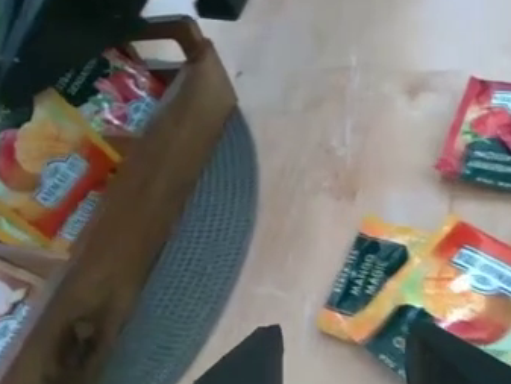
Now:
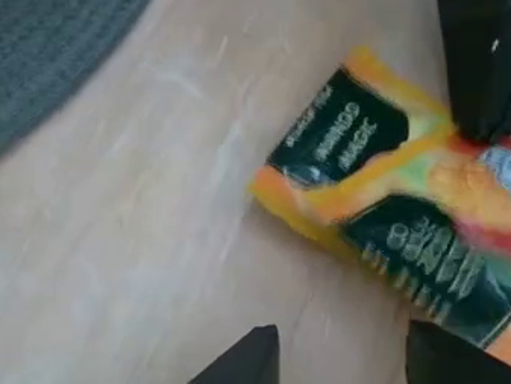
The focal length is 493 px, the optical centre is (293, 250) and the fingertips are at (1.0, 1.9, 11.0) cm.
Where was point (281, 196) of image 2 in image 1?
[335, 324]
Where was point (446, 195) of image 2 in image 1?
[430, 300]
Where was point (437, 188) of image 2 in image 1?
[425, 296]
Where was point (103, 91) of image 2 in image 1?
[231, 315]
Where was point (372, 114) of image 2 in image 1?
[382, 256]
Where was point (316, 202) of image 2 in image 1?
[355, 325]
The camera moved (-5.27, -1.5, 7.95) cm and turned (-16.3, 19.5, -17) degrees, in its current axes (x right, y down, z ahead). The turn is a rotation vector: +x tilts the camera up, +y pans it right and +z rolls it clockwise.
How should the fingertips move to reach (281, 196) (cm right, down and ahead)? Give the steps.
Same point in image 1: (335, 324)
Lens distortion: small
Without the rotation = (335, 324) rotated by (16.3, -19.5, 17) degrees = (163, 167)
Shift in x = 163 - 281 = -118 px
Pixels from centre = 163 - 293 = -130 px
Depth = (focal length × move right - pixels from centre × move ahead) / shift = (493 × (-5.27) - (-130) × 7.95) / (-118) = (-2598.11 - (-1033.5)) / (-118) = -1564.61 / (-118) = 13.3 cm
Right of the camera = (x - centre x) × depth / focal length = (281 - 293) × 13.3 / 493 = -0.3 cm
Down from the camera = (y - centre y) × depth / focal length = (196 - 250) × 13.3 / 493 = -1.5 cm
Offset = (right, down, depth) - fingertips = (-0.3, -1.5, 13.3) - (1.0, 1.9, 11.0) = (-1.3, -3.4, 2.3) cm
If I closed now, would that point be between the fingertips? no
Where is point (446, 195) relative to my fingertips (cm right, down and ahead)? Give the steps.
Same point in image 1: (430, 300)
Lens distortion: small
Without the rotation = (430, 300) rotated by (16.3, -19.5, 17) degrees = (261, 172)
Shift in x = 261 - 446 = -185 px
Pixels from centre = 261 - 293 = -32 px
Depth = (focal length × move right - pixels from centre × move ahead) / shift = (493 × (-5.27) - (-32) × 7.95) / (-185) = (-2598.11 - (-254.4)) / (-185) = -2343.71 / (-185) = 12.7 cm
Right of the camera = (x - centre x) × depth / focal length = (446 - 293) × 12.7 / 493 = 3.9 cm
Down from the camera = (y - centre y) × depth / focal length = (195 - 250) × 12.7 / 493 = -1.4 cm
Offset = (right, down, depth) - fingertips = (3.9, -1.4, 12.7) - (1.0, 1.9, 11.0) = (2.9, -3.3, 1.7) cm
If I closed now, would that point be between the fingertips? no
